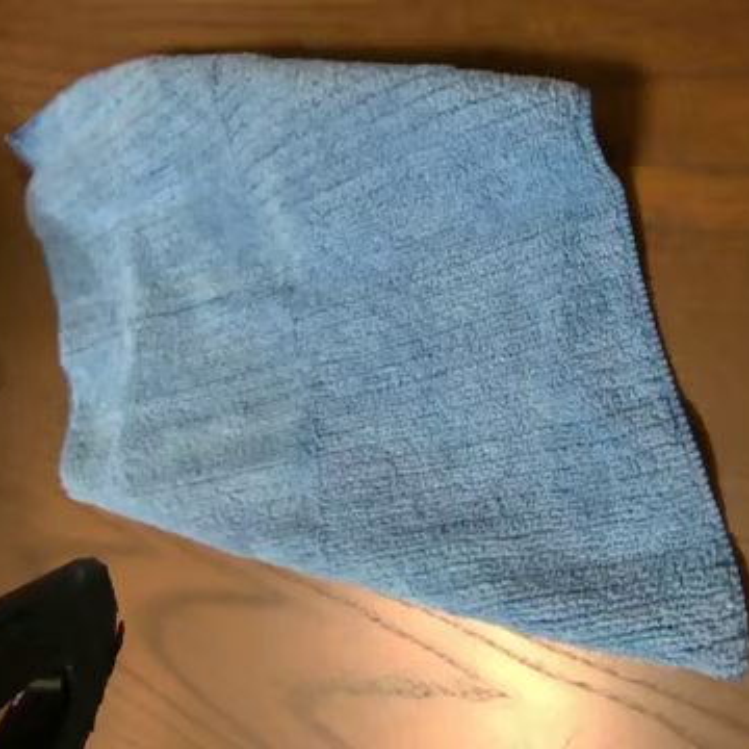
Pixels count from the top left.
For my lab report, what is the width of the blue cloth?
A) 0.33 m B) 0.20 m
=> B)
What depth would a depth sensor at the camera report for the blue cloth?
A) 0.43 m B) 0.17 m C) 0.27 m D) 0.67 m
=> C)
